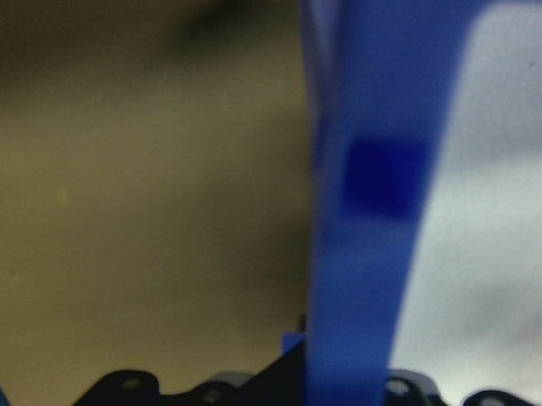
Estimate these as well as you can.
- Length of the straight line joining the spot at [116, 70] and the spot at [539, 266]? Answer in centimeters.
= 19.7
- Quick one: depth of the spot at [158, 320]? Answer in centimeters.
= 29.9
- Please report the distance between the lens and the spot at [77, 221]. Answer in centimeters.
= 27.2
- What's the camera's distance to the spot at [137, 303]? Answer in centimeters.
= 29.5
